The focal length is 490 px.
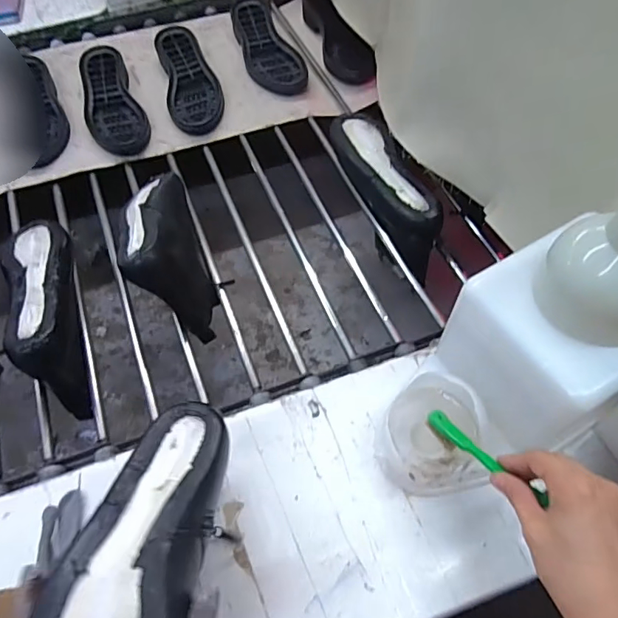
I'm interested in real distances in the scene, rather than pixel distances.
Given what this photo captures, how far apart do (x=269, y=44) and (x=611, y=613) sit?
915 millimetres

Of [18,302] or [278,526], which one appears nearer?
[278,526]

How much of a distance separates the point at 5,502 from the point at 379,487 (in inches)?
14.20

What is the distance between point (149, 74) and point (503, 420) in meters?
0.812

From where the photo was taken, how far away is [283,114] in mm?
817

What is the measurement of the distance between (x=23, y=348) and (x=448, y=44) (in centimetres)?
54.2

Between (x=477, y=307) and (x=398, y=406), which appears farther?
(x=398, y=406)

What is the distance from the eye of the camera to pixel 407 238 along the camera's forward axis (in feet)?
2.101

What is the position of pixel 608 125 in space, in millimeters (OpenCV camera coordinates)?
(250, -153, 419)

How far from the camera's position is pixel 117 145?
0.780 metres

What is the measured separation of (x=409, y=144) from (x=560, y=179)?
0.193 meters

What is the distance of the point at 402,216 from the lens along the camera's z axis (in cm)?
61.0

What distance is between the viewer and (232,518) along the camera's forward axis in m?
0.450

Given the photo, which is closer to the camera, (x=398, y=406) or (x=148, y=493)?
(x=148, y=493)

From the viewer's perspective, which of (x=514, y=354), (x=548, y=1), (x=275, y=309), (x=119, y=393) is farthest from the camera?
(x=119, y=393)

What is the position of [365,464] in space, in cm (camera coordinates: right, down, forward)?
(5.5, 15.1, 47.2)

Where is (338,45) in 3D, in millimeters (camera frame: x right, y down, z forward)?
(51, -454, 872)

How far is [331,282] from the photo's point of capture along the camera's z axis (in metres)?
0.828

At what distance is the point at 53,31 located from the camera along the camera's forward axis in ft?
3.126

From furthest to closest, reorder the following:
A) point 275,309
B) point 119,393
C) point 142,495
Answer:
point 119,393 → point 275,309 → point 142,495

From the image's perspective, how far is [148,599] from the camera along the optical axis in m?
0.276

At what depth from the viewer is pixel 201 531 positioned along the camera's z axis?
1.100 ft

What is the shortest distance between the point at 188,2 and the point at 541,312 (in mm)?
945
